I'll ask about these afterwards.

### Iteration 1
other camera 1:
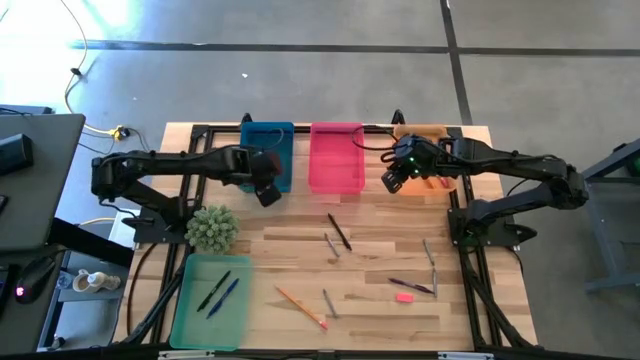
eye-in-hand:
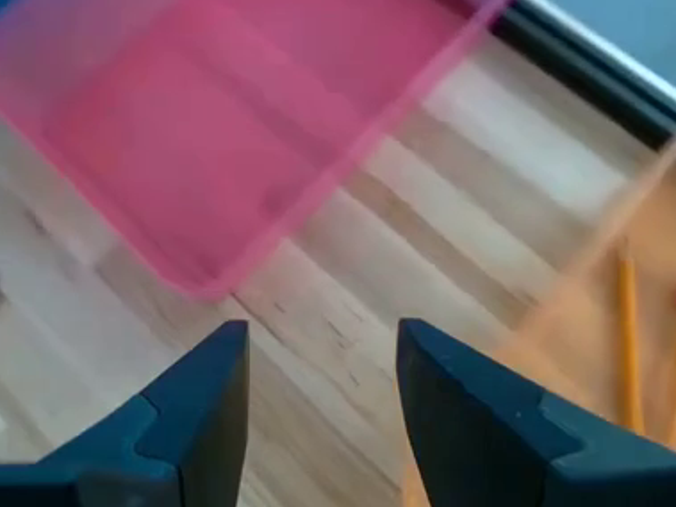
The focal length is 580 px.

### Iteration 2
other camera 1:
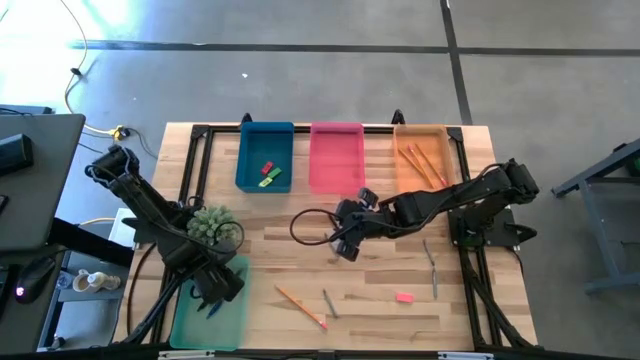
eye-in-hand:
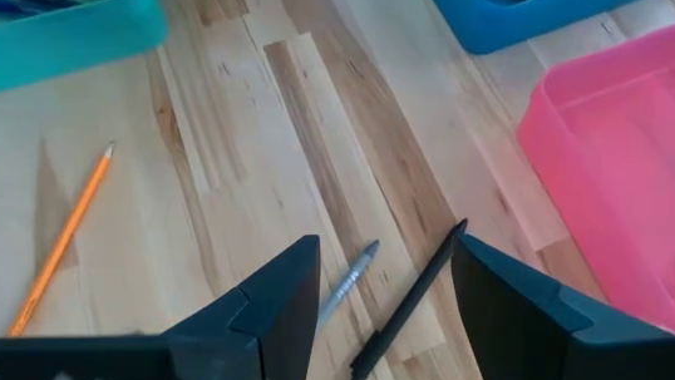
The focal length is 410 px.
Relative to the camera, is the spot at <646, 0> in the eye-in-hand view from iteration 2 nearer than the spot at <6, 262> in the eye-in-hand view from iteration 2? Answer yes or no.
no
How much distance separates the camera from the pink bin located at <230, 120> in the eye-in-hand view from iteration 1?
approximately 13.7 inches
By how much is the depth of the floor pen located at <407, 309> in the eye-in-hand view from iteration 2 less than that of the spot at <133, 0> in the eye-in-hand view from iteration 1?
2.7 inches
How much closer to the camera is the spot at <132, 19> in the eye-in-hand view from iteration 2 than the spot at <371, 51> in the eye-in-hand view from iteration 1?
1.9 inches
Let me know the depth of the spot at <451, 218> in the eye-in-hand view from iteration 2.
approximately 12.1 inches
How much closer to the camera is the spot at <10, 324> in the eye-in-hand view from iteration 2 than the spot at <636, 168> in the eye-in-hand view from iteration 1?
2.7 inches
